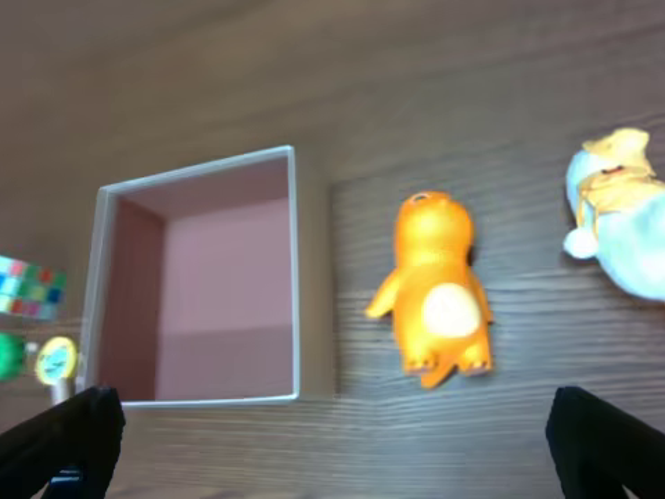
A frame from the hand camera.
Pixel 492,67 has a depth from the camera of 17 inches.
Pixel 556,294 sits 14 inches from the camera.
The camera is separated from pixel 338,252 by 17 inches.
